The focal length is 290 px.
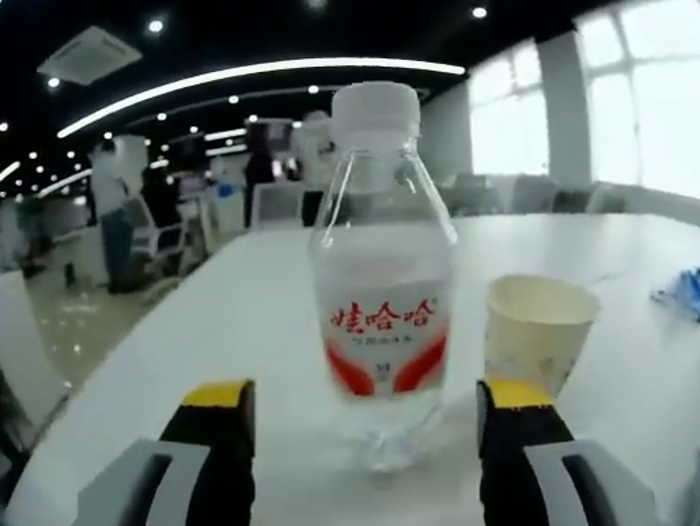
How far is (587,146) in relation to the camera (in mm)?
1871

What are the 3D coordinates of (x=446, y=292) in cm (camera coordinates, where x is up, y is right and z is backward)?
(-1.0, 3.2, -9.3)

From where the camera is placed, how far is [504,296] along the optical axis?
0.150 m

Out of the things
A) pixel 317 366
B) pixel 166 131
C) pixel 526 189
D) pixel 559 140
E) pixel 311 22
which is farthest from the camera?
pixel 166 131

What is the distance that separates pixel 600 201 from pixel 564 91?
6.580 ft

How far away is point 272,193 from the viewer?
80.15 inches

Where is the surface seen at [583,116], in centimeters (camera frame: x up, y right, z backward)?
(141.0, 221.6, -180.2)

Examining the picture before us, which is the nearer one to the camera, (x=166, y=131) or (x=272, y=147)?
(x=272, y=147)

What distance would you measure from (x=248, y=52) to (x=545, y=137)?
384.8cm

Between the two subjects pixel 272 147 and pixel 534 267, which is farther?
pixel 272 147

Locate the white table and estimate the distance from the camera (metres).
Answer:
(257, 309), 0.332 metres

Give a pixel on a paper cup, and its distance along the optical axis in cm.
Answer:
[536,336], 11.1 cm

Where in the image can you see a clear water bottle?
[386, 309]

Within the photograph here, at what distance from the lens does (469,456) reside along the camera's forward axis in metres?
0.122

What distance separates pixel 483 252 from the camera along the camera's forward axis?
0.500 metres

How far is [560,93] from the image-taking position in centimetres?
200.1

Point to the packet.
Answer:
(688,292)

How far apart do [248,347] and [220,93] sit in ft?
17.355

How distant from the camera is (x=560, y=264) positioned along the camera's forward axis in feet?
1.305

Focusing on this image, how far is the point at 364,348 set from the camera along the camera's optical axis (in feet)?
0.305

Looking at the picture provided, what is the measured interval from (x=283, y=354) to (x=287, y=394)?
5.5 cm
